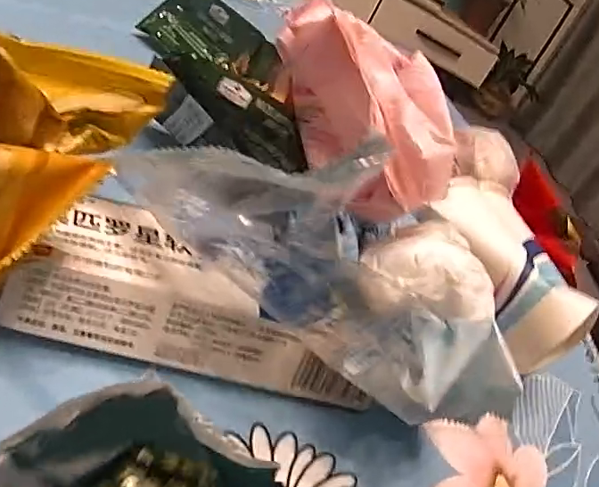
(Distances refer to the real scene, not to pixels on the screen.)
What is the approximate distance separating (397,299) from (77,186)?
100 millimetres

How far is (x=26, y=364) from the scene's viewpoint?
0.461 ft

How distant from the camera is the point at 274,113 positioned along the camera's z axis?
8.88 inches

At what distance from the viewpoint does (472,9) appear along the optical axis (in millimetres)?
2221

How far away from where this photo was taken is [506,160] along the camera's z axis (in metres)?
0.31

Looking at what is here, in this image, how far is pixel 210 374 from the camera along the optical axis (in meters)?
0.17

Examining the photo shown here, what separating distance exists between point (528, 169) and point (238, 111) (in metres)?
0.20

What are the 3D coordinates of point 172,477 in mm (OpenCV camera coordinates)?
(-21, 41, 87)

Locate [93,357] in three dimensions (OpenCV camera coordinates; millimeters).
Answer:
(-62, 34, 154)

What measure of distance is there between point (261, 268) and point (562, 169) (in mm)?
2758

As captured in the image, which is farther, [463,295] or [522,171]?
[522,171]

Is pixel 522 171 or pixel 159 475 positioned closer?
pixel 159 475

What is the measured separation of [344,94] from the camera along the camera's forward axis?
191 millimetres

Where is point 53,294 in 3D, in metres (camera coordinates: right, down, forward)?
(-0.068, 0.013, 0.141)

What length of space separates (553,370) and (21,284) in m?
0.29

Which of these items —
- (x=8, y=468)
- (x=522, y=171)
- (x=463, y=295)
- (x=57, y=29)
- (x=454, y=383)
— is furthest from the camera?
(x=522, y=171)

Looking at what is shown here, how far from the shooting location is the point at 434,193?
0.18m

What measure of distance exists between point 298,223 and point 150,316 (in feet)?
0.17

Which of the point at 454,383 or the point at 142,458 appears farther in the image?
the point at 454,383

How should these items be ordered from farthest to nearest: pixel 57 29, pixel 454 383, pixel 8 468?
pixel 57 29
pixel 454 383
pixel 8 468

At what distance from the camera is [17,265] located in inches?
5.28

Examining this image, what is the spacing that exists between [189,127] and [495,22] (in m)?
2.48

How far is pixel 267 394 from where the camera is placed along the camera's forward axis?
0.18m
